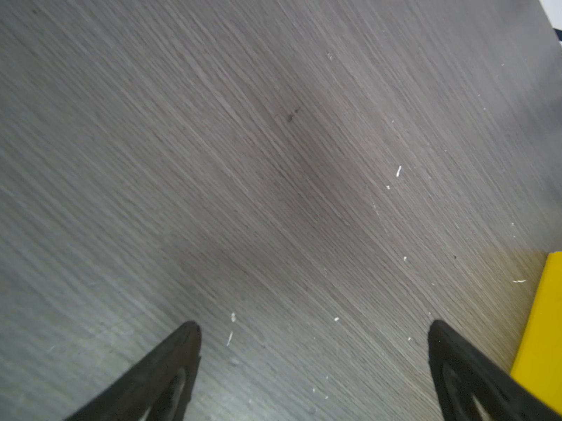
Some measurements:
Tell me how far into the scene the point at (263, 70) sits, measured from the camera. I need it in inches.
Around 6.2 inches
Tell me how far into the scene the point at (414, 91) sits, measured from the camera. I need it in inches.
Around 7.9 inches
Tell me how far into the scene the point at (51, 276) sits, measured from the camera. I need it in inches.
Around 4.6 inches
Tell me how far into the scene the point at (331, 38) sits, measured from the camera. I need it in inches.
Around 7.0 inches
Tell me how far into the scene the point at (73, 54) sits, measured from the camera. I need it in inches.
Around 5.0 inches
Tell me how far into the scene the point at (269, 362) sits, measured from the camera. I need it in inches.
Around 5.6 inches
